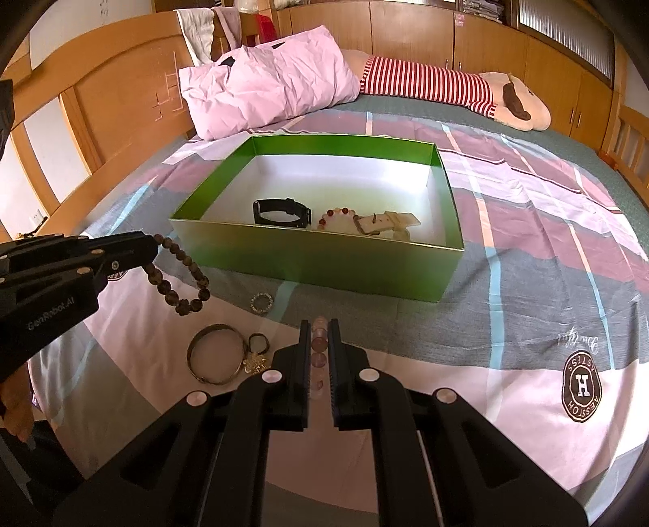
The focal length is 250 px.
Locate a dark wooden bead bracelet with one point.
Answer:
(179, 280)

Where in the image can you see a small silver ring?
(262, 303)

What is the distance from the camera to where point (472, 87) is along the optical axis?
0.62m

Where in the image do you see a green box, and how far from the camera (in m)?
(316, 264), 0.209 m

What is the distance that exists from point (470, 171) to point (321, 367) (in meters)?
0.42

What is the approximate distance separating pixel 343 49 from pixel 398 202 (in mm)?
874

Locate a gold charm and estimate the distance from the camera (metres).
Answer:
(256, 365), 0.188 metres

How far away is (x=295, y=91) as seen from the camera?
0.55 metres

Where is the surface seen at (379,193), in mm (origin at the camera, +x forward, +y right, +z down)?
(325, 80, -97)

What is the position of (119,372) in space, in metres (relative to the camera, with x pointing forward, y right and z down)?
(0.178, -0.208, 0.112)

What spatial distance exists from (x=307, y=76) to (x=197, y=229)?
0.61 m

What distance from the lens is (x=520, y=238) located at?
9.83 inches

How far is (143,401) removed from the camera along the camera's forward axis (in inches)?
6.34

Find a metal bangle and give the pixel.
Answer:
(213, 359)

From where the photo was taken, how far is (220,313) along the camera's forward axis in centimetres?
22.4

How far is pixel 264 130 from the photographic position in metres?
0.55

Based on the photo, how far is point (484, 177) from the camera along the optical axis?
1.144ft

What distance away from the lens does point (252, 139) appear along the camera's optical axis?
33.7cm

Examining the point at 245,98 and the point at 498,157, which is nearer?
the point at 498,157

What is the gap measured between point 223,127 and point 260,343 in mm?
553

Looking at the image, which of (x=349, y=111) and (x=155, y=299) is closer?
(x=155, y=299)

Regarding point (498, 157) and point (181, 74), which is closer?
point (498, 157)
